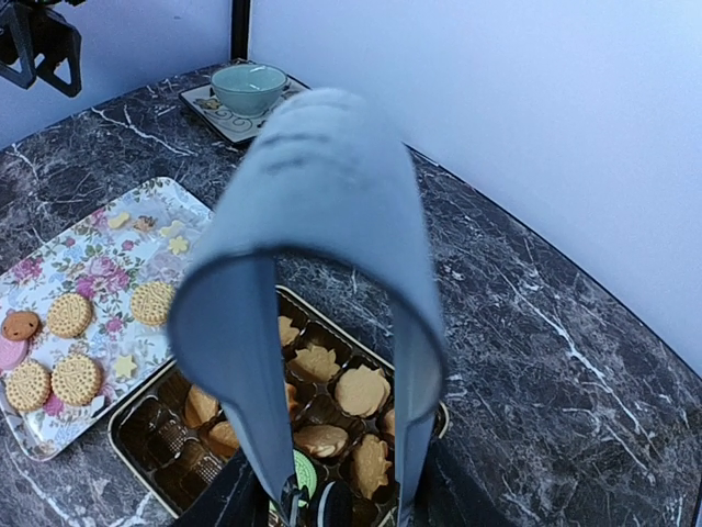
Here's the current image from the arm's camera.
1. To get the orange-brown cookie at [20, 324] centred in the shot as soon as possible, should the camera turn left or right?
left
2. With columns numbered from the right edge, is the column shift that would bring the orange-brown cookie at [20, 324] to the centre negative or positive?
negative
